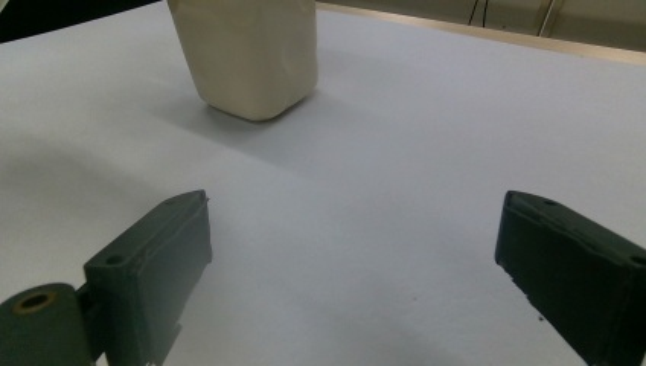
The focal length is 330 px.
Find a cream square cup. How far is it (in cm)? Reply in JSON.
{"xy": [247, 52], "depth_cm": 20.8}
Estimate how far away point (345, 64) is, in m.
0.32
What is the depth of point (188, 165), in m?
0.22
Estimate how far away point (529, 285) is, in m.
0.08
